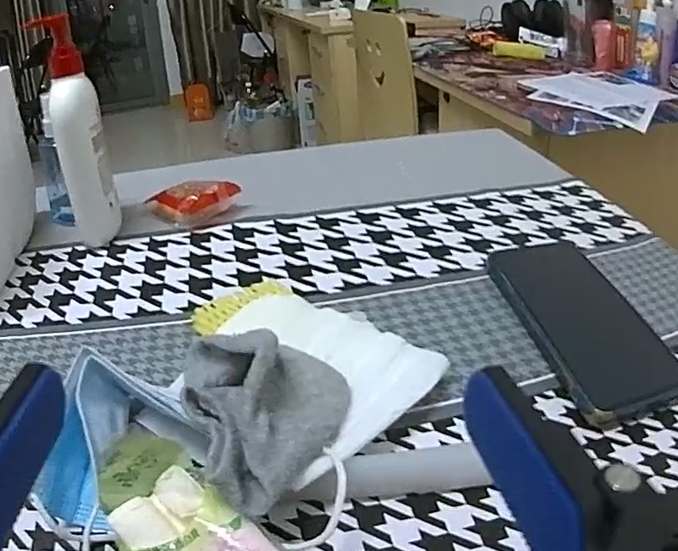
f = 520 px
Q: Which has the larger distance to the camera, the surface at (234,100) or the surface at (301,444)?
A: The surface at (234,100) lies farther out.
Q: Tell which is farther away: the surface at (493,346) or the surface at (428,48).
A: That would be the surface at (428,48).
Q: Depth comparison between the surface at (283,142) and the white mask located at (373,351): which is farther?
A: My answer is the surface at (283,142).
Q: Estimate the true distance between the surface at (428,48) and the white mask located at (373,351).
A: roughly 998 mm
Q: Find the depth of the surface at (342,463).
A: It's about 215 mm away.
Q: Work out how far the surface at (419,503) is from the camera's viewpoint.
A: Roughly 216 mm.
